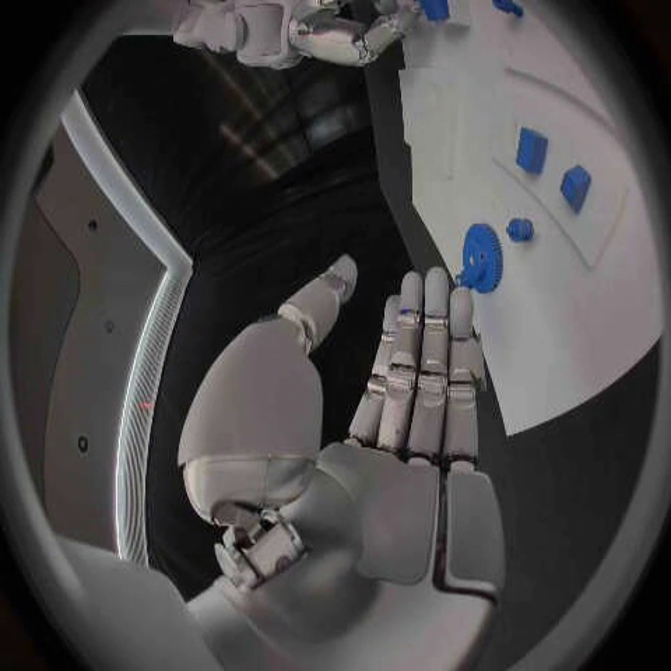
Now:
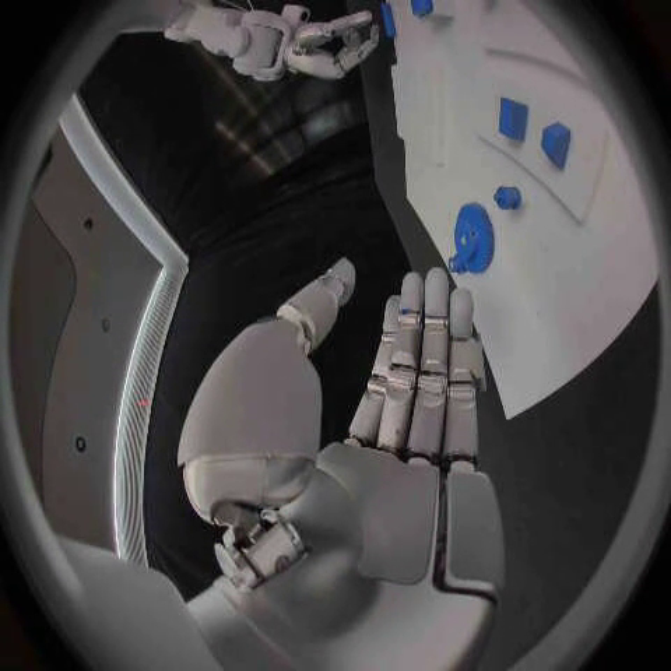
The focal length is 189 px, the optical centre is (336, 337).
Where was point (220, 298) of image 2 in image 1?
[223, 301]
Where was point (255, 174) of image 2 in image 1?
[259, 176]
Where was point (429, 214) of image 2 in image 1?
[436, 227]
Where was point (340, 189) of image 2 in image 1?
[344, 193]
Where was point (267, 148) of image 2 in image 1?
[271, 152]
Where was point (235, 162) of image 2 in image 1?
[239, 165]
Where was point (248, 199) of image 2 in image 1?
[252, 202]
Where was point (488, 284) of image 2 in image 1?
[495, 305]
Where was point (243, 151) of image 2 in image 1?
[248, 154]
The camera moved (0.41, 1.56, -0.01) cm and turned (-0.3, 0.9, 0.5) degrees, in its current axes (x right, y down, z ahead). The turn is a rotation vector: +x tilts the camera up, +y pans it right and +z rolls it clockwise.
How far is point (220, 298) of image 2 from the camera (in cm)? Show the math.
Match in image 1: (223, 301)
Lens distortion: too large to triangulate
Depth by eye ≈ 107.9 cm
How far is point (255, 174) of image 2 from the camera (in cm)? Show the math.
Match in image 1: (259, 176)
Lens distortion: too large to triangulate
Depth by eye ≈ 100.0 cm
